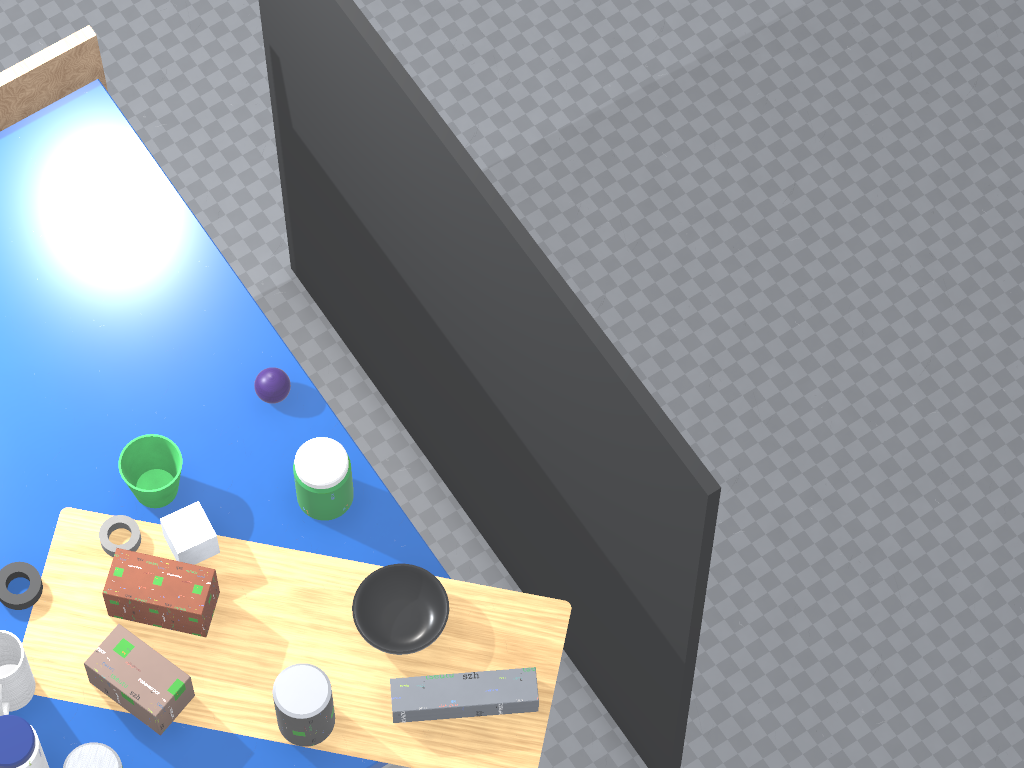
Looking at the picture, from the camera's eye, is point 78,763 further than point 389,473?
No

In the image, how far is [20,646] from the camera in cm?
409.9

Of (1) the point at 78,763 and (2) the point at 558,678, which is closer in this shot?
(1) the point at 78,763

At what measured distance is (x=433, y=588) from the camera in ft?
13.905

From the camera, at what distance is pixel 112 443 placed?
4353 millimetres

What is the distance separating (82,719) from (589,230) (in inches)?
64.43

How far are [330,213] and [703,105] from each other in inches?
34.44

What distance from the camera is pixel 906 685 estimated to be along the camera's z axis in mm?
5132

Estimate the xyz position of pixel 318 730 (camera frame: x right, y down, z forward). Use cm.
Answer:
(-24.5, 43.9, 411.9)

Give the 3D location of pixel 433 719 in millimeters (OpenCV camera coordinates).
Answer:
(-101, 430, 4176)

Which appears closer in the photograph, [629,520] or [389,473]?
[629,520]

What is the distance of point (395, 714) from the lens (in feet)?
13.610

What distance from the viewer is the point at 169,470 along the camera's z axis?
4.323m

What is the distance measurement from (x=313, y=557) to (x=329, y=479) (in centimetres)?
13.0

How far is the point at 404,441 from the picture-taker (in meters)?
5.319

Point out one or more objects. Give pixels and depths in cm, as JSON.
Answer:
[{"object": "can", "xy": [304, 704], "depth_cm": 407.1}]

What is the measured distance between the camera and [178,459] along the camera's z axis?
4.269 metres

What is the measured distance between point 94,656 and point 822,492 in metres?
1.548
